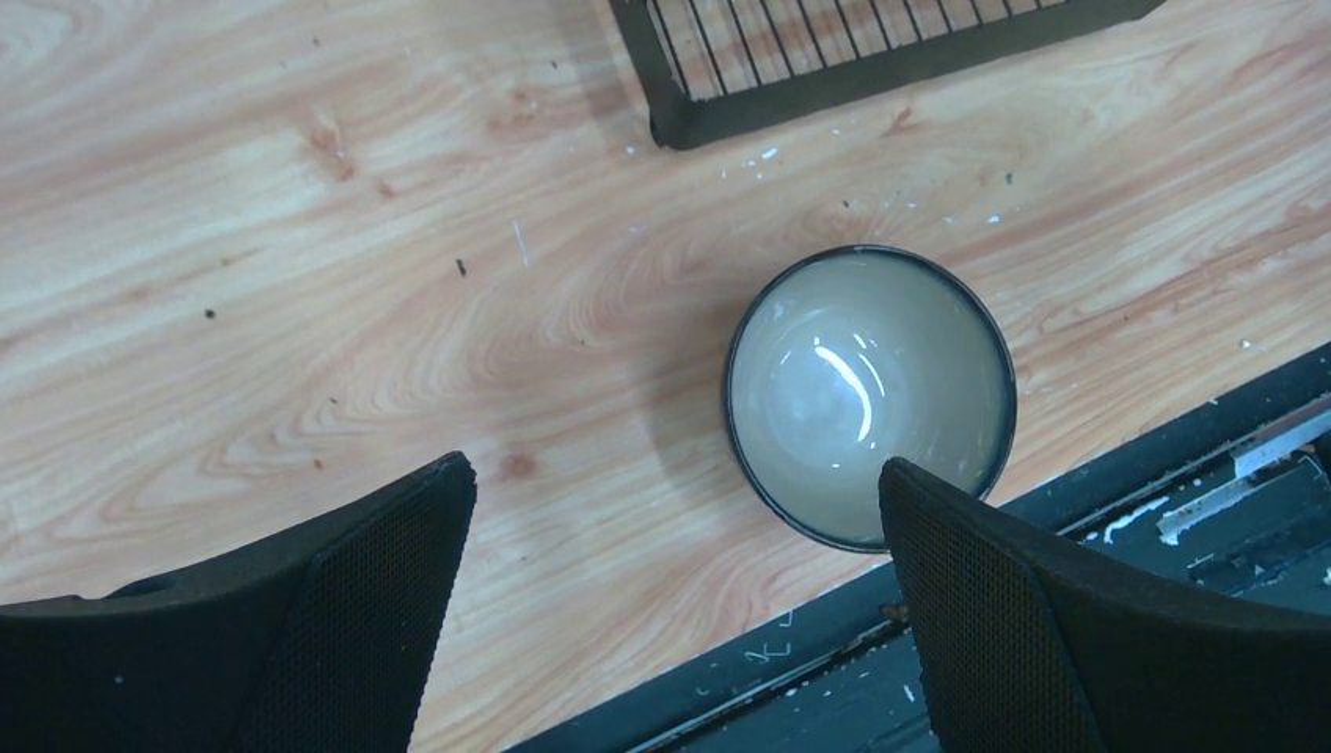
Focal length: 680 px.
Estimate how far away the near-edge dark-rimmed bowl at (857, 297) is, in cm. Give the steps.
Real size ≈ 12.1 cm
Edge pixels: (740, 463), (994, 320)
Apparent size = √((994 − 740)² + (463 − 320)²) = 291 px
Distance from the camera = focal length × real size / apparent size = 680 × 12.1 / 291 = 28.3 cm
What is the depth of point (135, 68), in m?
0.301
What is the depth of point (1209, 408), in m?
0.372
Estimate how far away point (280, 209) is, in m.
0.306
